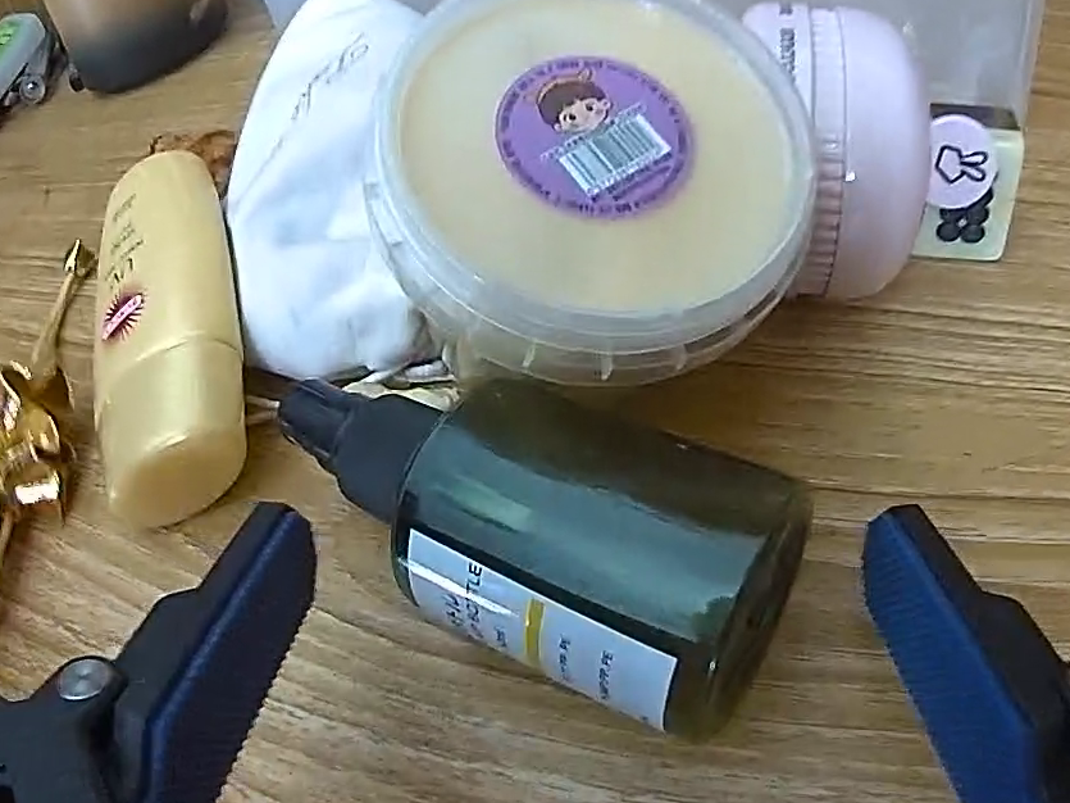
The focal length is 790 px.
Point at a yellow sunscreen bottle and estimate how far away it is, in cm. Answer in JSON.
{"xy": [169, 329], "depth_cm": 15.4}
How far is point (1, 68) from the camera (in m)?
0.349
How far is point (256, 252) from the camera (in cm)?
17.1
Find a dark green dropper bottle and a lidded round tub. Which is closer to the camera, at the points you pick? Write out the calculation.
Dark green dropper bottle: pixel (597, 559), depth ≈ 9.3 cm
Lidded round tub: pixel (592, 164), depth ≈ 11.5 cm
Comparison: 9.3 < 11.5
Answer: dark green dropper bottle
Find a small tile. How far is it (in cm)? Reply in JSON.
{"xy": [968, 189], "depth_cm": 16.2}
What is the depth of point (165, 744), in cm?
6.1
